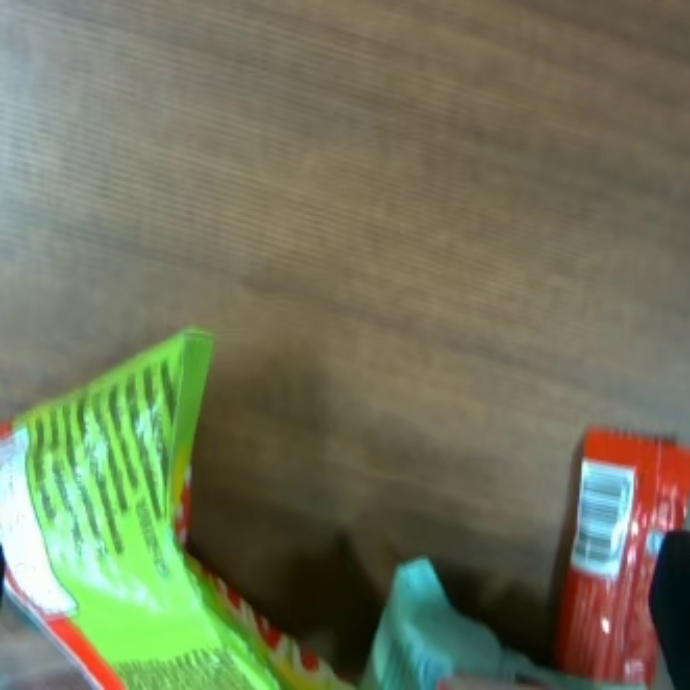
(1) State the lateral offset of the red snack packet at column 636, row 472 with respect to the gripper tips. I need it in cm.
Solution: 9.3 centimeters to the right
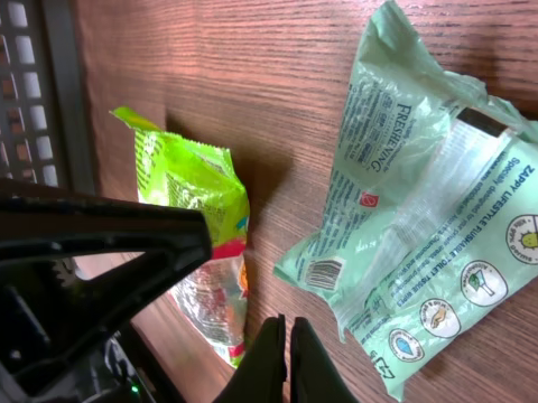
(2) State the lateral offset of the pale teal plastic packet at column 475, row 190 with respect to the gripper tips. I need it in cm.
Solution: 4.7 centimeters to the right
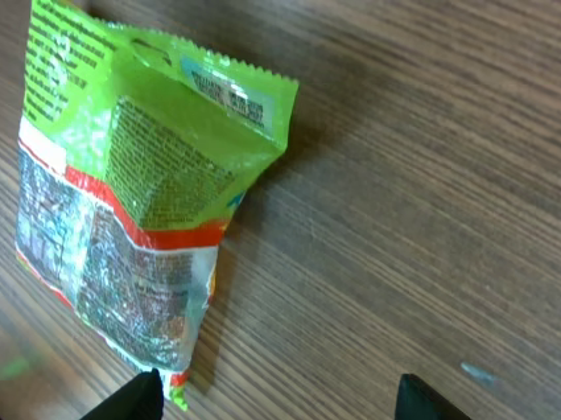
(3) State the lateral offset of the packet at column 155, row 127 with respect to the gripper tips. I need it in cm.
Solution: 4.5 centimeters to the left
